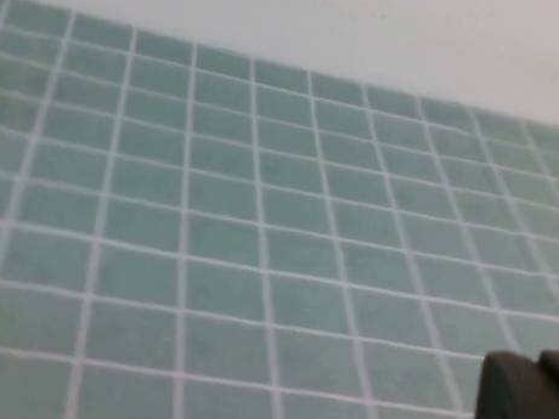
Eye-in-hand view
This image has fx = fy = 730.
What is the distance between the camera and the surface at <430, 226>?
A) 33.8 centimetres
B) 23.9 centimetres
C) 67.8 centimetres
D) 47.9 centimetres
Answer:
D
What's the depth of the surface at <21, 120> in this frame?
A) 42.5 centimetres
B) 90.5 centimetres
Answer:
A
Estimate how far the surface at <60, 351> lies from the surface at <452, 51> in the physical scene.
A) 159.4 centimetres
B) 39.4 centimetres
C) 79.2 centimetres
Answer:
B
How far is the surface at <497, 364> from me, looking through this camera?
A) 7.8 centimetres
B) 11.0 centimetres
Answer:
B
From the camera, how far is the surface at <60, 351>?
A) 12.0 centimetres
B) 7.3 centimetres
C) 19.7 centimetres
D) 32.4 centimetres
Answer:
D
